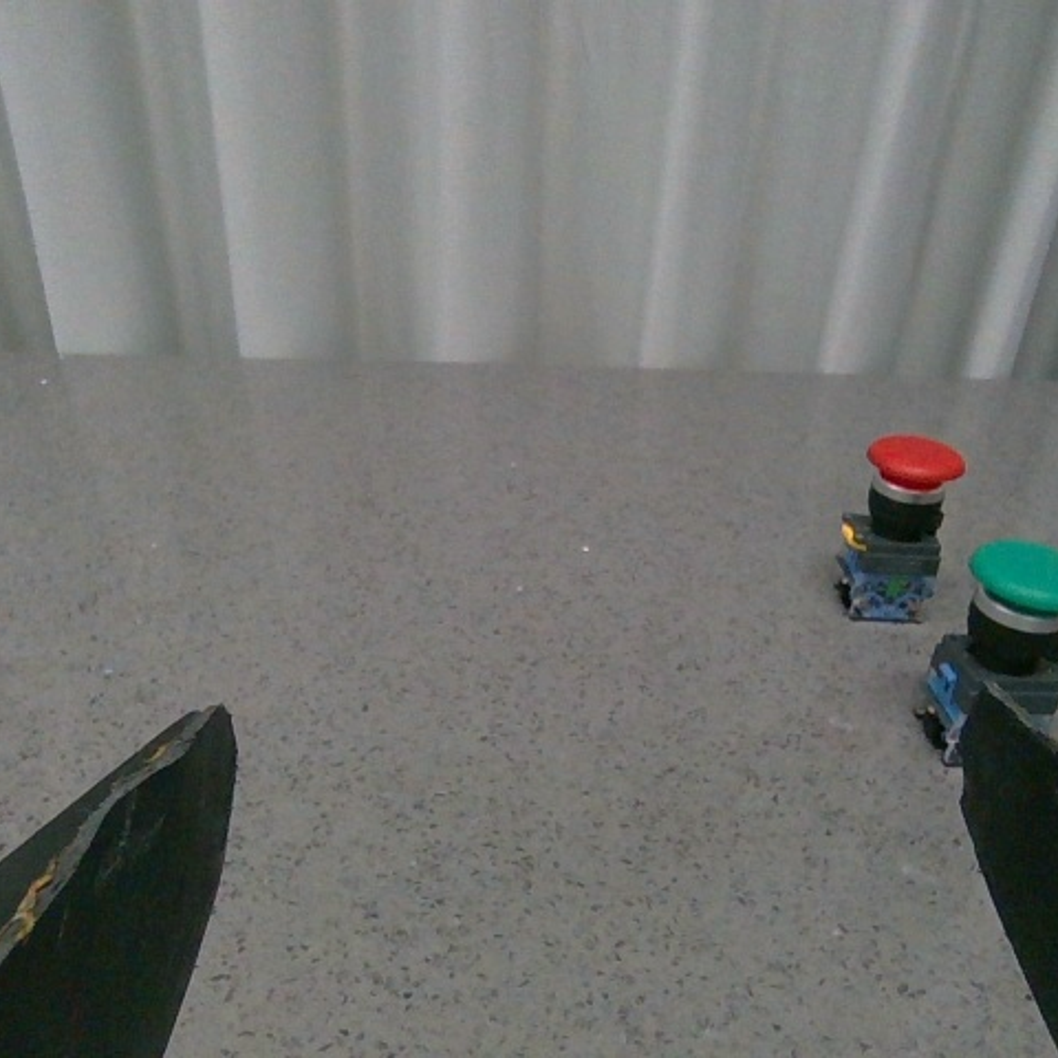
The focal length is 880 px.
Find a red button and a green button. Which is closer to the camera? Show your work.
Red button: at (915, 463), depth ≈ 34.9 cm
Green button: at (1032, 580), depth ≈ 27.2 cm
Compare the depths: 27.2 < 34.9
Closer: green button
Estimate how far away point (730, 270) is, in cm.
66.7
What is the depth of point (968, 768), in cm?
9.9
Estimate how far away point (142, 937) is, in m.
0.079
